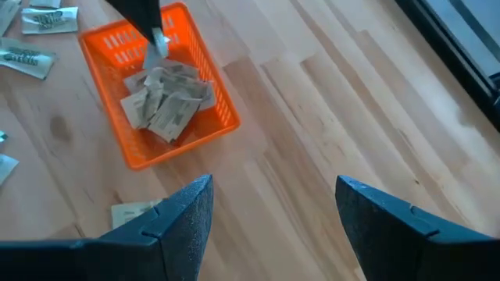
Input: which direction should the robot hand go, and how much, to face the sweetener packet at pixel (x=5, y=20) straight on
A rough figure will do.
Output: You'd go 0.30 m to the left and 0.08 m up.
Input: What is the full left/right, up/down, forward/back move of the jaws toward the orange bin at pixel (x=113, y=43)? A rough figure will do.
Output: That's 0.16 m to the left, 0.06 m up and 0.20 m forward.
Input: Project the fingertip-to-sweetener packet at pixel (x=5, y=20) vector onto the approach axis: how long is it? A rough figure will do.
Output: About 0.23 m along the axis.
